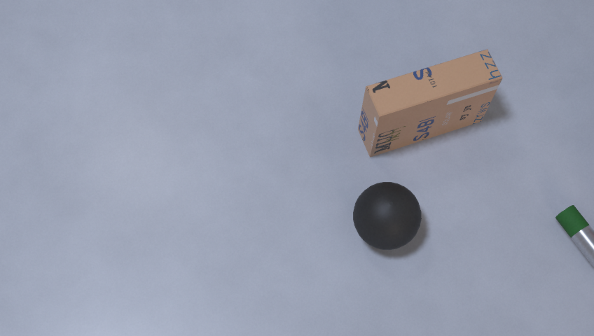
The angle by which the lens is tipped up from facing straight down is 24 deg.
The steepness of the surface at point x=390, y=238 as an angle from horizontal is 61 deg.
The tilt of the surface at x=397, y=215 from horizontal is 22 deg.
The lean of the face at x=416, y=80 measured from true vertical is 90 deg.
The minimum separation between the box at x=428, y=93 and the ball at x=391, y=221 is 3 cm.
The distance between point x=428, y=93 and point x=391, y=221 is 8 cm.
